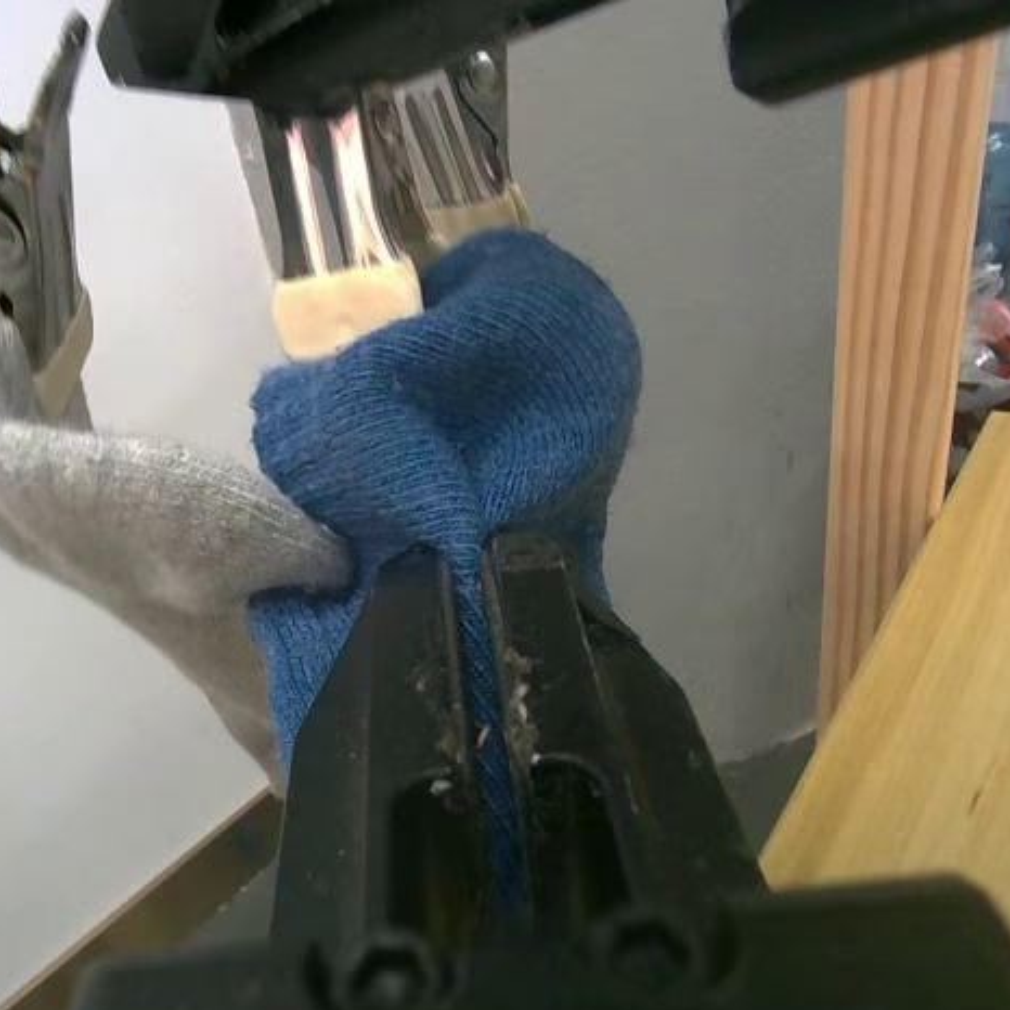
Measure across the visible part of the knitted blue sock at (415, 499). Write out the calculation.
Physical span: about 4.1 cm
Endpoints: (288, 498), (604, 501)
Span in the image = sqrt((604 - 288)^2 + (501 - 498)^2) = 316 px
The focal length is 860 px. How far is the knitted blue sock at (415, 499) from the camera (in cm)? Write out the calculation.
Depth = focal length * physical span / span in the image = 860 * 4.1 / 316 = 11.2 cm
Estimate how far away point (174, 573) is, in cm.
9.7
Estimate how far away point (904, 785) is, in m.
0.222
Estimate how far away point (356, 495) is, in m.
0.099
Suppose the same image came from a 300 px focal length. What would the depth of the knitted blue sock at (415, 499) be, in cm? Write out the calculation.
Depth = focal length * physical span / span in the image = 300 * 4.1 / 316 = 3.9 cm
